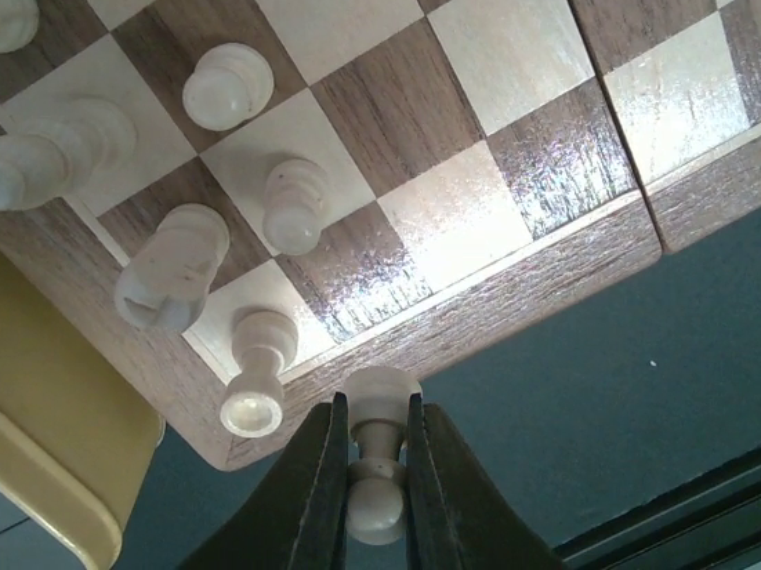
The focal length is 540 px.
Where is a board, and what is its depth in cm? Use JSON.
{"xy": [514, 280], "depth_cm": 14.3}
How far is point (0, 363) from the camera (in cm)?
12.9
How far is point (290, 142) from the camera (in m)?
0.124
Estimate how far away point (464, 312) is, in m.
0.146
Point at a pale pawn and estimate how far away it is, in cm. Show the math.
Position in the image: (377, 457)
Edges: (382, 367), (382, 544)
Size in pixels = 544 - 367 = 177 px
Real size ≈ 2.8 cm
Distance = focal length * real size / size in pixels = 540 * 2.8 / 177 = 8.5 cm
